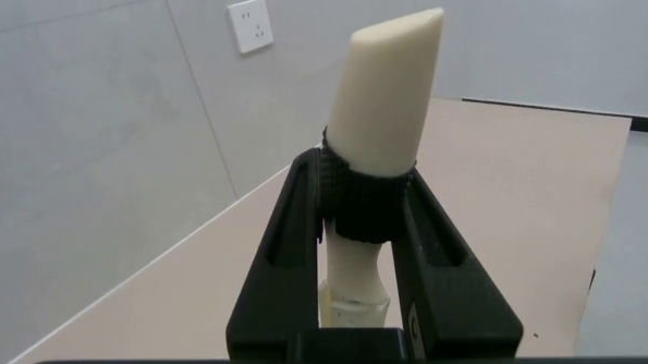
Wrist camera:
closer one (point (477, 326), point (200, 7)) - point (477, 326)
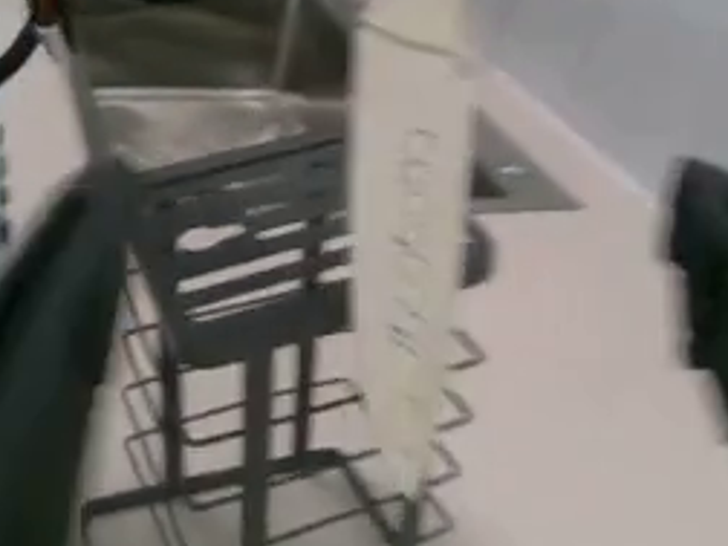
closer one (point (322, 177), point (642, 122)) - point (322, 177)
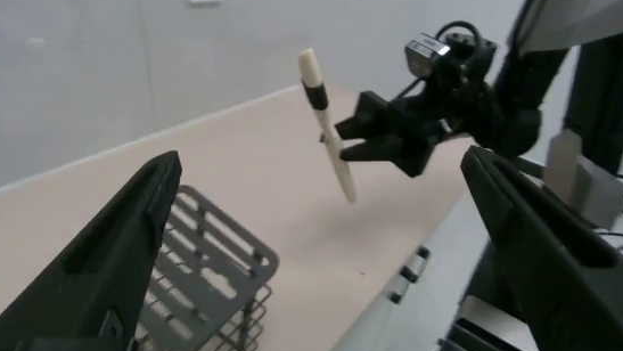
closer one (the rack near (207, 263), point (33, 303)) - point (33, 303)
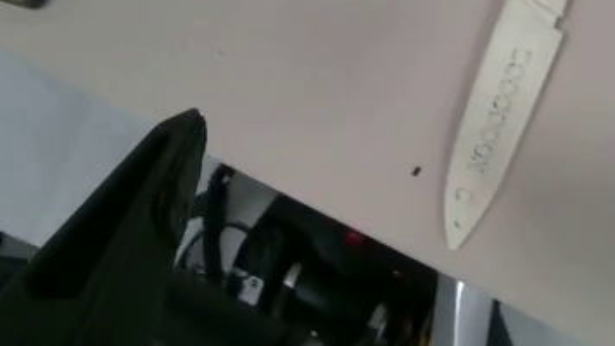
closer one (point (253, 101), the white knife near (515, 73)) - the white knife near (515, 73)
